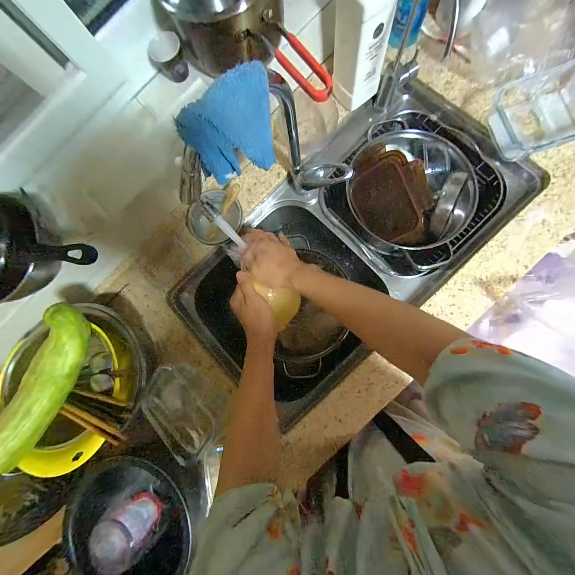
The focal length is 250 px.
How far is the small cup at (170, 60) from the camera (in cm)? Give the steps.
Edges: (158, 31), (176, 83)
Actual size ≈ 9.4 cm
Apparent size = √((176 − 158)² + (83 − 31)²) = 55 px
Distance from the camera = focal length × actual size ÷ apparent size = 250 × 9.4 ÷ 55 = 42.7 cm
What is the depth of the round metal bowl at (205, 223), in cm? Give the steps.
Edges: (197, 240), (237, 201)
Actual size ≈ 12.3 cm
Apparent size = √((237 − 197)² + (240 − 201)²) = 56 px
Distance from the camera = focal length × actual size ÷ apparent size = 250 × 12.3 ÷ 56 = 54.9 cm
